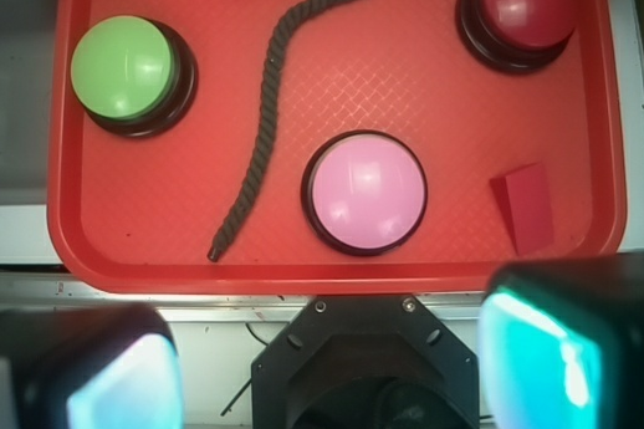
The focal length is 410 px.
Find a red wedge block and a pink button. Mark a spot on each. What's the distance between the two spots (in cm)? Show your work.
Red wedge block: pixel (525, 207), depth: about 28.1 cm
Pink button: pixel (364, 193), depth: about 25.9 cm
Gap in the image plane: about 11.4 cm
Depth gap = 28.1 - 25.9 = 2.2 cm
Distance = sqrt(gap in the image plane^2 + depth gap^2) = sqrt(11.4^2 + 2.2^2) = 11.6 cm
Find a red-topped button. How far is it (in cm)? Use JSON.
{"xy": [525, 6], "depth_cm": 27.1}
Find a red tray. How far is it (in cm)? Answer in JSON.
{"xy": [328, 265], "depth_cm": 28.9}
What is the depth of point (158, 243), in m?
0.291
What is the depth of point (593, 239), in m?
0.293
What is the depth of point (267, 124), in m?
0.288
